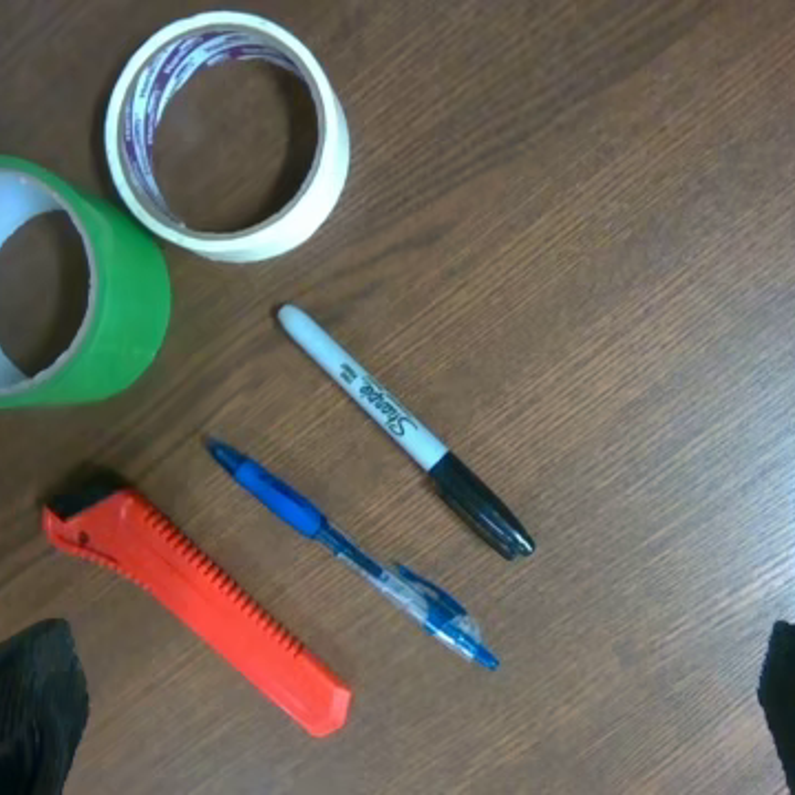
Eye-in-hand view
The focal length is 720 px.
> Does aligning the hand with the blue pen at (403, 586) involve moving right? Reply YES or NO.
NO
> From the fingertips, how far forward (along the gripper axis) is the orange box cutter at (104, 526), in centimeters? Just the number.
16.5
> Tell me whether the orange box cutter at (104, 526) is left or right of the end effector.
left
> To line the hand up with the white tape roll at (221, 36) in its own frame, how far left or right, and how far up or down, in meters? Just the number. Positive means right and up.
-0.081, 0.083
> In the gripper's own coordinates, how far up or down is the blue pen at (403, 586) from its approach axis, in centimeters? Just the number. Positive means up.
-11.7
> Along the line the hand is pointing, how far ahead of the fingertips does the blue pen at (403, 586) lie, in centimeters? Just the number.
15.7
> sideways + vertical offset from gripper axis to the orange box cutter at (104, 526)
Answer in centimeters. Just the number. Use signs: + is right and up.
-13.0, -9.5
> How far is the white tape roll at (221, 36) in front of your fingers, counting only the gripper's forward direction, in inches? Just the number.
9.2
